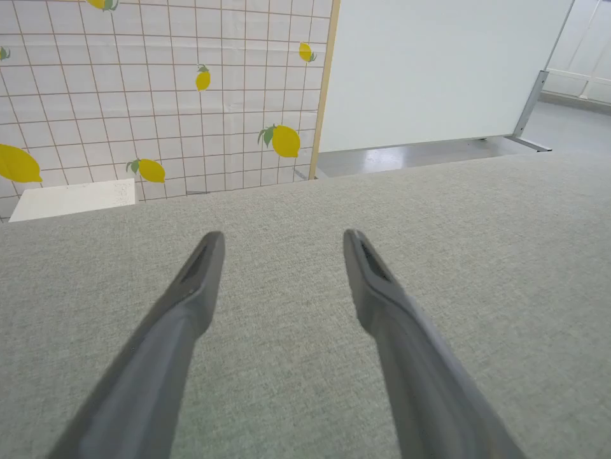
Query: So how far is the white panel @ (438, 64) from the point at (440, 173)?
Result: 985 mm
Query: The lemon-print tiled wall @ (89, 95) — depth?
Result: 547 mm
Query: what depth is the point at (261, 231) at
Result: 216 mm
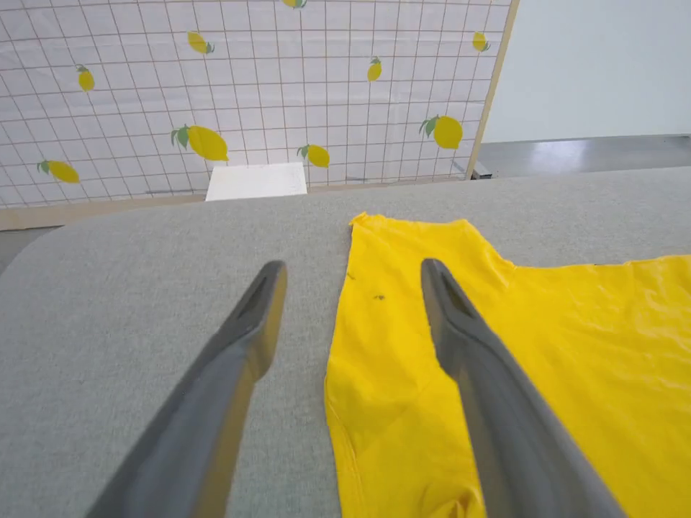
Query: So how far is the garment @ (600, 360) from the point at (536, 112)?
Result: 1122 mm
Query: The garment @ (600, 360) — depth?
Result: 231 mm
Query: what depth is the point at (546, 355) at
Result: 234 mm
